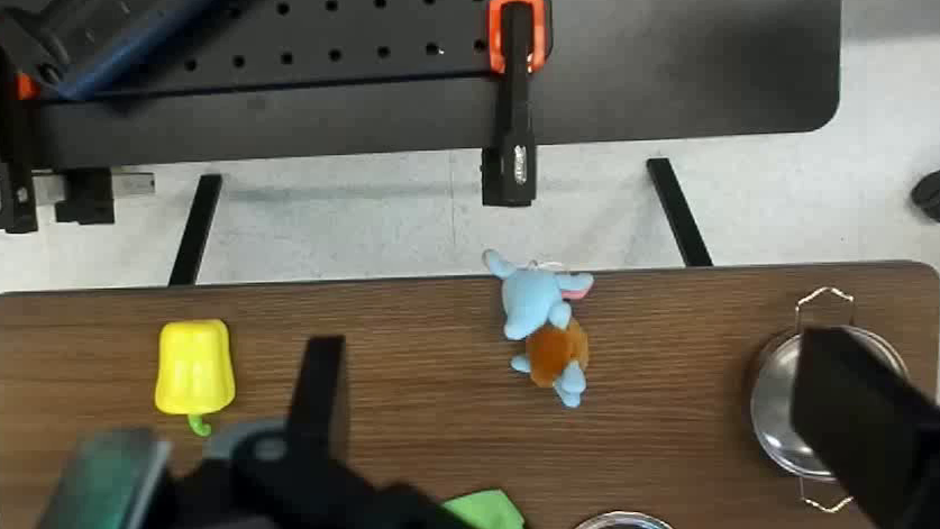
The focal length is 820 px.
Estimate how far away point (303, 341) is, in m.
0.55
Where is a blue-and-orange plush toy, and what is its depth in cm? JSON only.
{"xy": [542, 315], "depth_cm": 52.1}
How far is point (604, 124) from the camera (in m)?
0.48
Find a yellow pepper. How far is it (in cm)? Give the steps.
Position in the image: (194, 368)
Endpoints: (155, 378), (235, 378)
Size in the image = 235 − 155 = 80 px
Actual size ≈ 4.9 cm
Depth = focal length × actual size / size in the image = 820 × 4.9 / 80 = 50.2 cm
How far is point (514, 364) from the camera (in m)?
0.55
